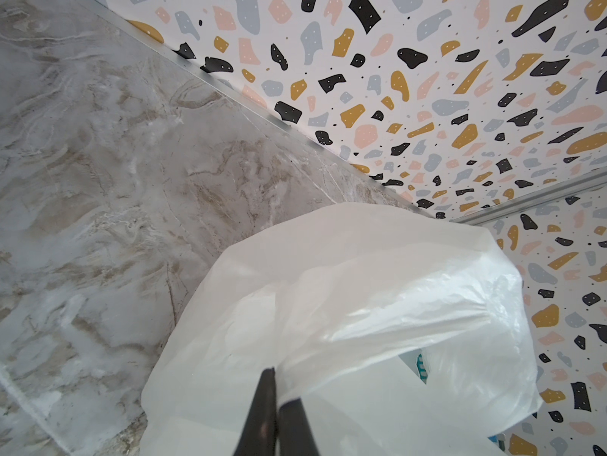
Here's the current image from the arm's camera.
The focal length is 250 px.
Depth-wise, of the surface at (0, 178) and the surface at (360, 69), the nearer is the surface at (0, 178).
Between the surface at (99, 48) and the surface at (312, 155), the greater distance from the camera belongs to the surface at (312, 155).
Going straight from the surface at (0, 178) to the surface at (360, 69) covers 50 centimeters.
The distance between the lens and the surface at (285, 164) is 48 centimeters.
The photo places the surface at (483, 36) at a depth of 42 centimeters.
